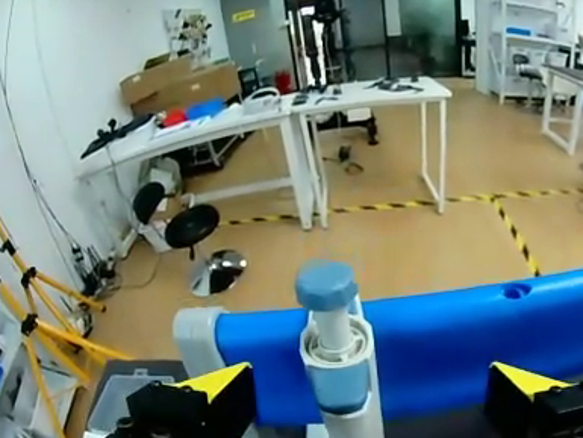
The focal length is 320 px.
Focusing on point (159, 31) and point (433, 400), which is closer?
point (433, 400)

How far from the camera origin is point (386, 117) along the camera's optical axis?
3379mm

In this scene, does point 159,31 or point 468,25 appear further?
point 468,25

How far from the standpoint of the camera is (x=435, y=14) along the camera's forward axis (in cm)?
424.0

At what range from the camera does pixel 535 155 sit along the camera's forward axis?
6.982 ft

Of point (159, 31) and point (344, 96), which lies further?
point (159, 31)

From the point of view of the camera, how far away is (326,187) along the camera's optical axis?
2263mm

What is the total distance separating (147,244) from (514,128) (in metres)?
3.573

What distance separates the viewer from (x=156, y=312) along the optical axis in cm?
173.3

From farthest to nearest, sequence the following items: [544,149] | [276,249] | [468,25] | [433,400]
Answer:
[468,25]
[544,149]
[276,249]
[433,400]

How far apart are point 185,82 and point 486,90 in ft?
12.894

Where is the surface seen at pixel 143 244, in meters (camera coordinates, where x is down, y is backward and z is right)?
(0.174, -2.402, -1.213)

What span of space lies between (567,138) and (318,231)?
2728 millimetres

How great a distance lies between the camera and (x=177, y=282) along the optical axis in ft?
6.229

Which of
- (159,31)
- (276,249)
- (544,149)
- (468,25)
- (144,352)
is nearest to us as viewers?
(144,352)

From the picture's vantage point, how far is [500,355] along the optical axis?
0.112m

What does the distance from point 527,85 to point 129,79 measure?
4.495 meters

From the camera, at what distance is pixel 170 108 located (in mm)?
2804

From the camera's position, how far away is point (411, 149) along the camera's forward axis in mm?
2589

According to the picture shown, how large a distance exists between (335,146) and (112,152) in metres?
1.959

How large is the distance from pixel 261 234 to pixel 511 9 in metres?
4.246

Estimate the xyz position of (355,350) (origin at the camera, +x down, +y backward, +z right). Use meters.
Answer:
(0.042, -0.096, 0.019)

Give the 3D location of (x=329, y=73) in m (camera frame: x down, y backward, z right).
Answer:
(-1.323, -2.702, 0.281)
